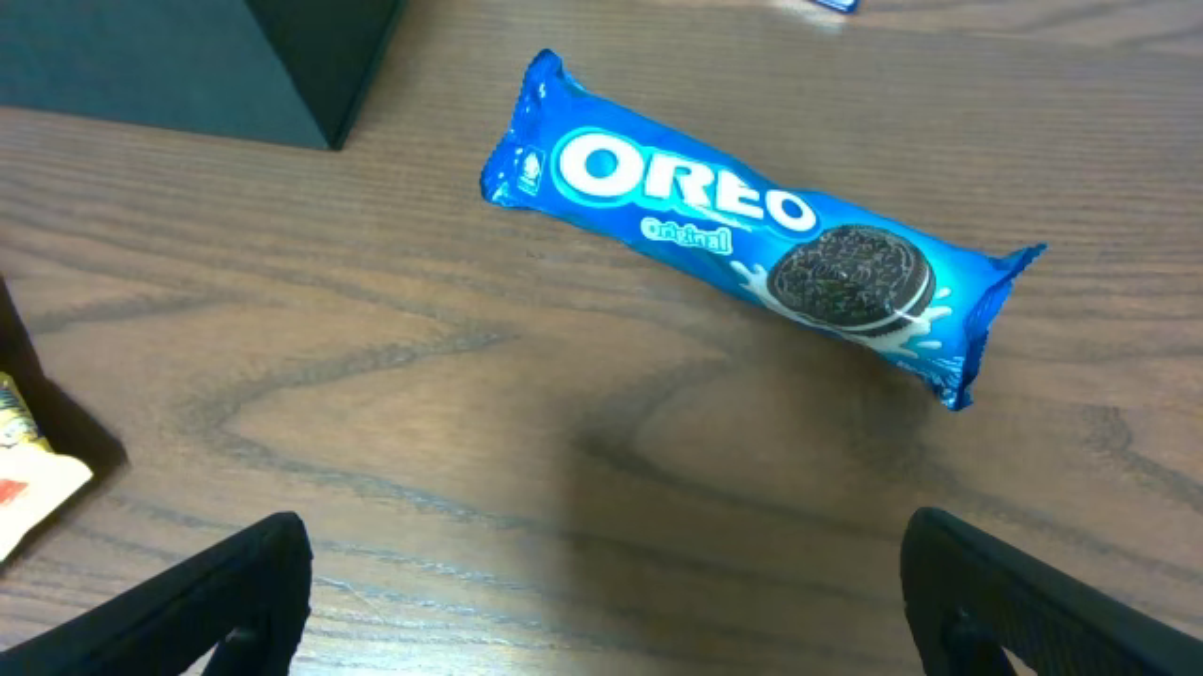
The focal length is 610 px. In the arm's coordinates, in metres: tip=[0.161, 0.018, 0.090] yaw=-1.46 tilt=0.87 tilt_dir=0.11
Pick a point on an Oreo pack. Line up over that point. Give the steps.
Oreo pack: pixel (754, 224)
Going straight down, the gripper lands at: (597, 590)
Gap right in the image: about 0.049 m
Gap up in the image: about 0.105 m
Image right, in the arm's axes = (cos(yaw), sin(yaw)) = (cos(-1.46), sin(-1.46)) = (0.111, -0.994)
Image up, in the arm's axes = (-sin(yaw), cos(yaw)) = (0.994, 0.111)
Move = gap right * image right + gap up * image up = 0.049 * (0.111, -0.994) + 0.105 * (0.994, 0.111) = (0.110, -0.037) m
Goal = tip + move = (0.161, 0.018) + (0.110, -0.037) = (0.271, -0.019) m
Length of the move = sqrt(0.110^2 + (-0.037)^2) = 0.116 m
Lined up already (within 0.02 m)? 0.116 >= 0.02, so no
